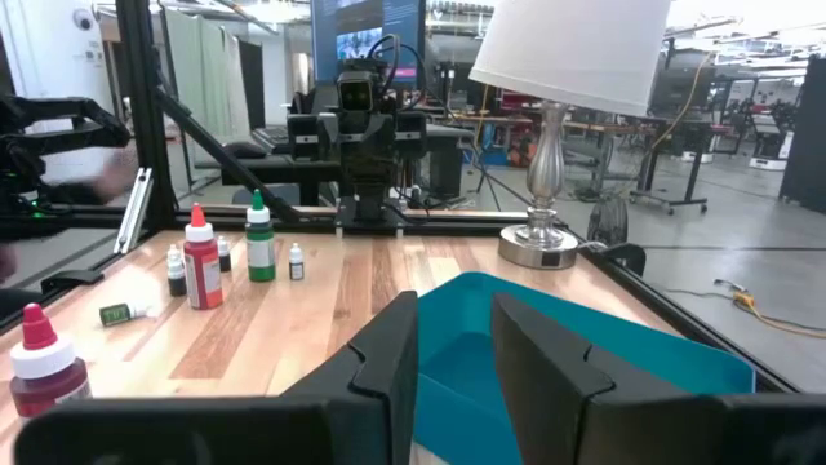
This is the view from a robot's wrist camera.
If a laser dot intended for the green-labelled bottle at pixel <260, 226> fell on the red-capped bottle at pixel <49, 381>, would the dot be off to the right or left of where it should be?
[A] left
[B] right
[A]
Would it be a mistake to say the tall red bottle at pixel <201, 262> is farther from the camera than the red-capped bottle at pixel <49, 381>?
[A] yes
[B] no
[B]
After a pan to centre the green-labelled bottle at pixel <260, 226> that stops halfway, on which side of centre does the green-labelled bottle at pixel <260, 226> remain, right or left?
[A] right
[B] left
[B]
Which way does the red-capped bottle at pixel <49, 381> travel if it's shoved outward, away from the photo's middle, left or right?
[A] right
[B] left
[B]
